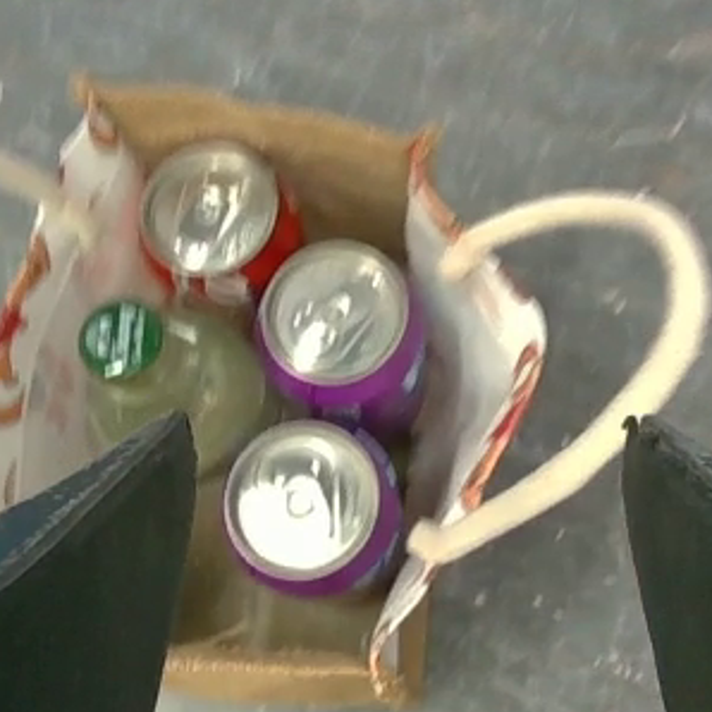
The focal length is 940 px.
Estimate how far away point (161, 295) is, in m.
0.398
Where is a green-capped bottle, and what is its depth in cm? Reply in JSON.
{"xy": [156, 361], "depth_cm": 29.1}
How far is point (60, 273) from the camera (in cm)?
33.6
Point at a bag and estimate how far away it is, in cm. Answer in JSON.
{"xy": [357, 180], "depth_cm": 37.7}
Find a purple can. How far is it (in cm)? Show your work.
Location: (340, 326)
Opposite edges: (340, 242), (340, 421)
Size in pixels = 421 - 242 = 179 px
Actual size: about 6.8 cm
Distance = focal length * actual size / size in pixels = 940 * 6.8 / 179 = 35.7 cm
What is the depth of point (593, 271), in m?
0.469
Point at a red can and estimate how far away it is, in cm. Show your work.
Location: (218, 211)
Opposite edges: (164, 287), (264, 162)
Size in pixels = sqrt((264 - 164)^2 + (287 - 162)^2) = 160 px
Actual size: about 6.2 cm
Distance = focal length * actual size / size in pixels = 940 * 6.2 / 160 = 36.4 cm
